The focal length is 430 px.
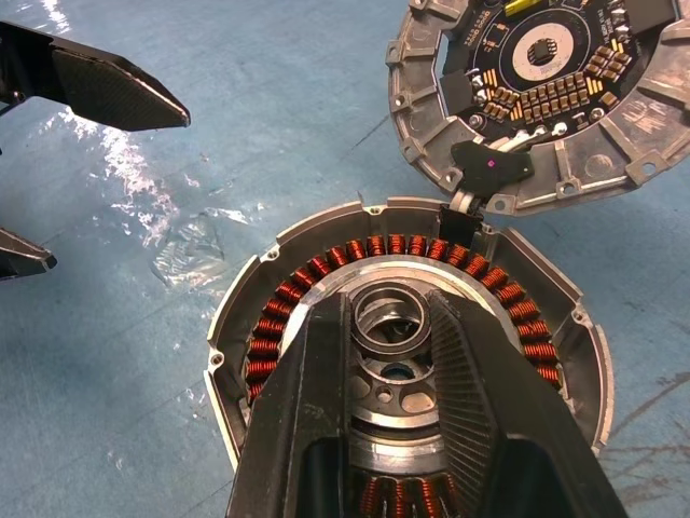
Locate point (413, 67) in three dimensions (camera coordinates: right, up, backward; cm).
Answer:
(2.4, 6.3, -13.6)

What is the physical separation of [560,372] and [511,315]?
1.7 cm

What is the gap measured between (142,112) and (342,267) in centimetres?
10.4

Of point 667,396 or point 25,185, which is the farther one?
point 25,185

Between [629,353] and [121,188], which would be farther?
[121,188]

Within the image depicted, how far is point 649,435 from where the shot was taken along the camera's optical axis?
113mm

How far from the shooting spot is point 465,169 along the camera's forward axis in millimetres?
123

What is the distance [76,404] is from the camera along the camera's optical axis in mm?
137

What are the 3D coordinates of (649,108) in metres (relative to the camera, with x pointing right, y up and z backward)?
(0.073, 0.037, -0.099)

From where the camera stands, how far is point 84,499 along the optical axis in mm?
119

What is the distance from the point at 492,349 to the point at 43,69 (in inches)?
7.11

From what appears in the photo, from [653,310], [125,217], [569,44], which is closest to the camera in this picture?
[569,44]

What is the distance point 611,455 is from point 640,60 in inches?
3.98

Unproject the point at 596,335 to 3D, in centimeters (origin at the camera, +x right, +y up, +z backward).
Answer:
(6.0, -1.7, -9.8)

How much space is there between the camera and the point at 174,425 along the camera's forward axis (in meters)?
0.13

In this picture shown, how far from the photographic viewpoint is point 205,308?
0.15m

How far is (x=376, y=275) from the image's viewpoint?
0.11 meters

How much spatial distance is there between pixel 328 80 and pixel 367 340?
188 millimetres

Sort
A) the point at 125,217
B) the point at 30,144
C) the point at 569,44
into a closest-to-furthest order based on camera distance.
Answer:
1. the point at 569,44
2. the point at 125,217
3. the point at 30,144

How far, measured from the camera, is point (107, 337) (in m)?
0.15

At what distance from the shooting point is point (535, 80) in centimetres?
11.8

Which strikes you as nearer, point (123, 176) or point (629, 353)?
point (629, 353)

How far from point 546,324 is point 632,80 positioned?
0.06 meters
